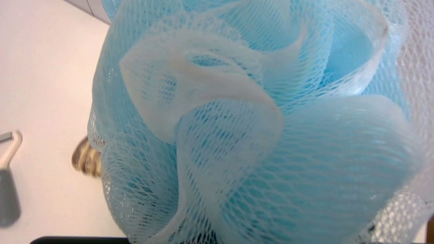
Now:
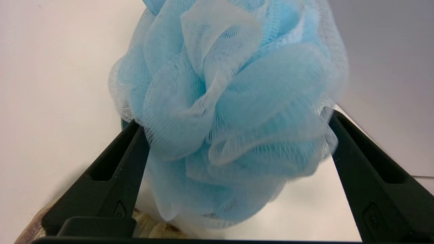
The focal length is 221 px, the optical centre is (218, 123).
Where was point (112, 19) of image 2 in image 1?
[92, 70]
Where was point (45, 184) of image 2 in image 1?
[77, 145]
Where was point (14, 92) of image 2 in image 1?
[55, 110]
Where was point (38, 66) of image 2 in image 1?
[63, 98]
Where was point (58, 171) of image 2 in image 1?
[81, 139]
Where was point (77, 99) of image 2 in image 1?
[83, 108]
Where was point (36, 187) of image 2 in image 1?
[73, 147]
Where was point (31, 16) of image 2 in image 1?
[56, 77]
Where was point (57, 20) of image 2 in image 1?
[67, 76]
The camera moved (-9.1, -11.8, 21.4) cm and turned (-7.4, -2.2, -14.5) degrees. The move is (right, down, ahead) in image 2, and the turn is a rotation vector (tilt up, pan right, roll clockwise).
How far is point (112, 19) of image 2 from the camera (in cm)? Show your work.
In image 1: (92, 70)
Lens distortion: small
Corrected for the turn = (92, 70) rotated by (7.4, 2.2, 14.5) degrees = (118, 10)
Shift in y = 10 − 19 = -9 px, too small to triangulate
Depth ≈ 20.4 cm
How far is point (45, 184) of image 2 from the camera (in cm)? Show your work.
In image 1: (77, 145)
Lens distortion: small
Corrected for the turn = (77, 145) rotated by (7.4, 2.2, 14.5) degrees = (90, 82)
Shift in y = 82 − 184 = -102 px
Pixels from centre = 82 − 123 = -41 px
Depth = (focal length × move down − pixels from centre × move ahead) / shift = (221 × (-11.8) − (-41) × 21.4) / (-102) = (-2607.8 − (-877.4)) / (-102) = -1730.4 / (-102) = 17.0 cm
